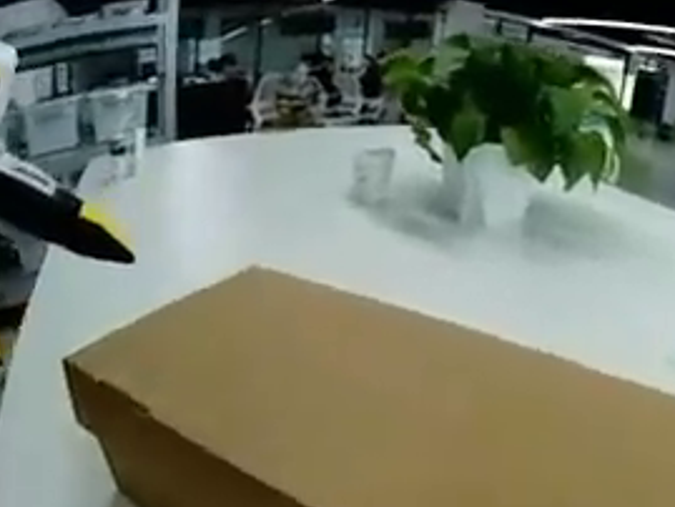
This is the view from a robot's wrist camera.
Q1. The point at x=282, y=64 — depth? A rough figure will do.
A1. approx. 648 cm

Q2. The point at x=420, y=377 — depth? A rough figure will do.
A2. approx. 23 cm

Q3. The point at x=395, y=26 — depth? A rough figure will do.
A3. approx. 641 cm

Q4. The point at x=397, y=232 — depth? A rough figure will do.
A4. approx. 74 cm

